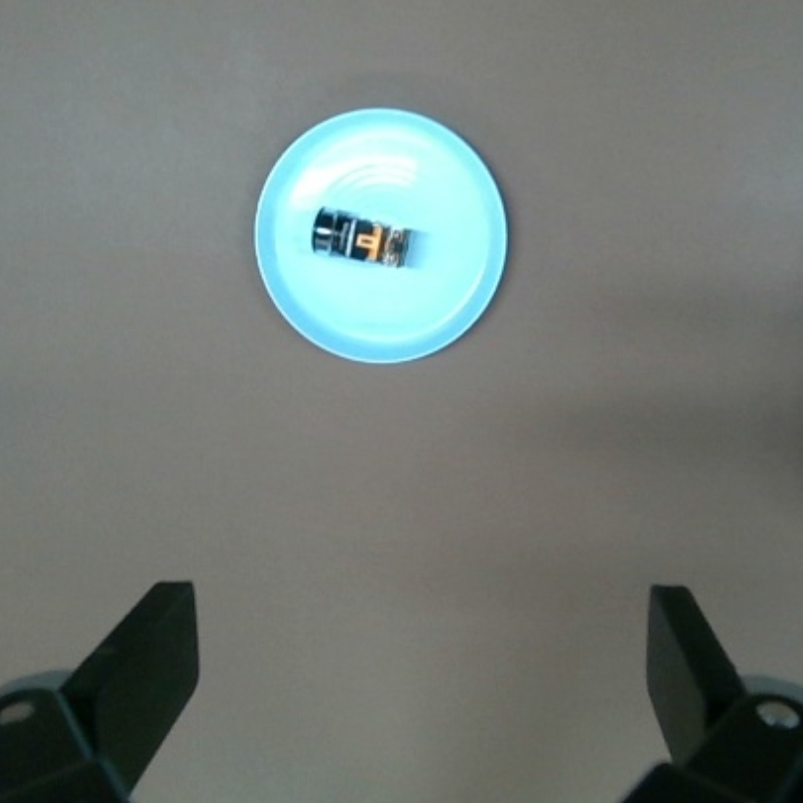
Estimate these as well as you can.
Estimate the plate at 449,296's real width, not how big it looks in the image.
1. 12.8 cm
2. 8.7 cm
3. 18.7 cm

3

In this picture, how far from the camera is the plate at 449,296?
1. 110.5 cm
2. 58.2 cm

2

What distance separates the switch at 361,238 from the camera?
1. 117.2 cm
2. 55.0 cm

2

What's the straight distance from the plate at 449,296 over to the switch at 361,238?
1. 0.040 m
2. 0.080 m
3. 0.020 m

2

